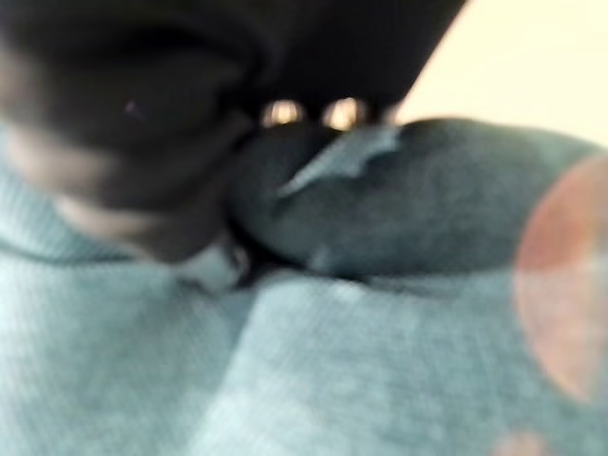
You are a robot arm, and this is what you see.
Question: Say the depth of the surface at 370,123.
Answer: It's about 7.7 centimetres away.

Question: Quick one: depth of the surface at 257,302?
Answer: Somewhere near 7.9 centimetres.

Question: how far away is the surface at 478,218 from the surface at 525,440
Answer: Close to 4.3 centimetres.

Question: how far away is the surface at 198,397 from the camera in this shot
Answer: The surface at 198,397 sits about 7.9 centimetres away.

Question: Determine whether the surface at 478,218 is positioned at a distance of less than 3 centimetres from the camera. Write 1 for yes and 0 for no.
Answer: 0

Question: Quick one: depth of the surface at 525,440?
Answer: The camera is 5.5 centimetres from the surface at 525,440.

